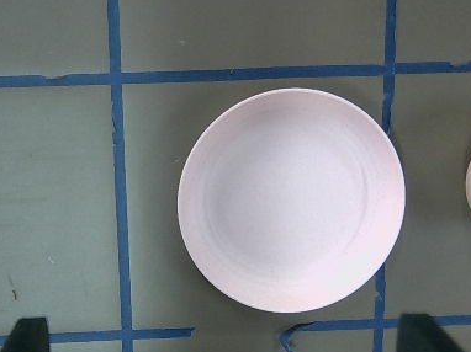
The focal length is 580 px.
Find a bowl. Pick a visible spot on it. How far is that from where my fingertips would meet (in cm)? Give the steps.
Where the fingertips would meet: pixel (221, 330), depth ~ 15.9 cm
Bowl: pixel (291, 187), depth ~ 51.8 cm
Forward = object depth - fingertip depth = 51.8 - 15.9 = 35.9 cm
Right of the fingertips ~ 8.8 cm
Down from the fingertips ~ -4.2 cm
Straight-line distance = sqrt(forward**2 + right**2 + down**2) = sqrt(35.9**2 + 8.8**2 + (-4.2)**2) = 37.2 cm
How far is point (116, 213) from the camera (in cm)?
52.1
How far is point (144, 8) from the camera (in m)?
0.489
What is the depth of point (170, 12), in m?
0.491
